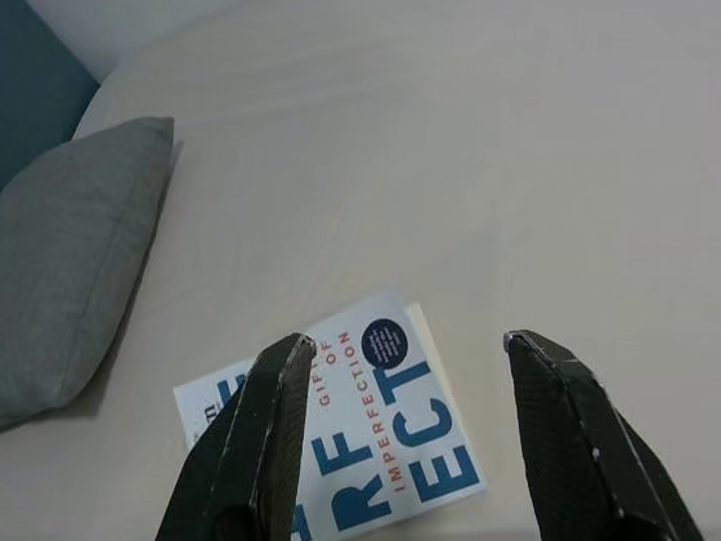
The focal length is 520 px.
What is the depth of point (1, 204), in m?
0.61
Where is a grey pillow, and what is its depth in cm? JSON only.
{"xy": [50, 262], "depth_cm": 51.1}
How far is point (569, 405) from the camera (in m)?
0.08
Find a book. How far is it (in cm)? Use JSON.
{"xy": [388, 456], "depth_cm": 34.7}
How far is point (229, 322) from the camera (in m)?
0.49
